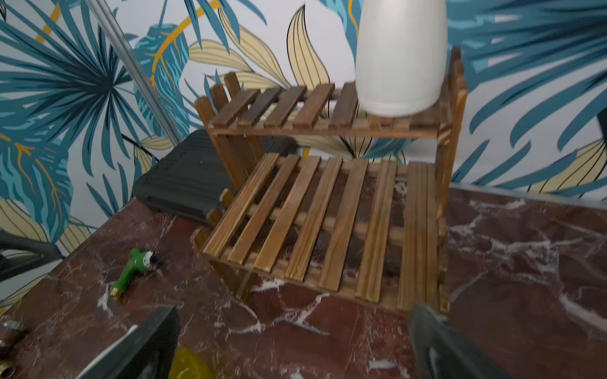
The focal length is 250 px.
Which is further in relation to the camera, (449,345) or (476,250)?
(476,250)

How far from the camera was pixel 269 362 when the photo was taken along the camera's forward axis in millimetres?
375

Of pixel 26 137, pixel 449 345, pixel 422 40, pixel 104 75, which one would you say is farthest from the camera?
pixel 104 75

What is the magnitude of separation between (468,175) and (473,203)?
0.07 meters

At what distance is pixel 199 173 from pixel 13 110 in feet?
1.40

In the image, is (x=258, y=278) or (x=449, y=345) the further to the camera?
(x=258, y=278)

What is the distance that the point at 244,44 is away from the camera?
55.1 centimetres

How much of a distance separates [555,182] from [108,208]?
1097mm

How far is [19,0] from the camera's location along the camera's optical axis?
0.51 m

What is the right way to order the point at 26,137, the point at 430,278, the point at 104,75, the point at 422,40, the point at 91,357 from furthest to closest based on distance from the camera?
the point at 104,75
the point at 26,137
the point at 91,357
the point at 430,278
the point at 422,40

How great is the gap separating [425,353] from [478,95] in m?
0.48

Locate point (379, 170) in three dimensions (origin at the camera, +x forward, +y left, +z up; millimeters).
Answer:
(382, -114, 27)

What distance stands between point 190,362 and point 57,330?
336 mm

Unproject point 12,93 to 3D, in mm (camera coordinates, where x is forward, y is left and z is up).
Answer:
(522, 657, 202)

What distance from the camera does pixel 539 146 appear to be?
455 millimetres

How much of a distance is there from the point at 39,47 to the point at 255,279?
717 mm

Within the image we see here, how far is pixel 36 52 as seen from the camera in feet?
1.79

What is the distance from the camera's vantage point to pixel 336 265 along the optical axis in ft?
0.95

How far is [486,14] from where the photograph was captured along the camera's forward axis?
0.37m

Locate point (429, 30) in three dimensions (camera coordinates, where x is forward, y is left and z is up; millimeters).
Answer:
(204, -103, 122)

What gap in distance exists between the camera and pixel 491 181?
0.53m

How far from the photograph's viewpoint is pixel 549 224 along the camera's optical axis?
1.433ft

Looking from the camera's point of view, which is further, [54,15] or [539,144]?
[54,15]
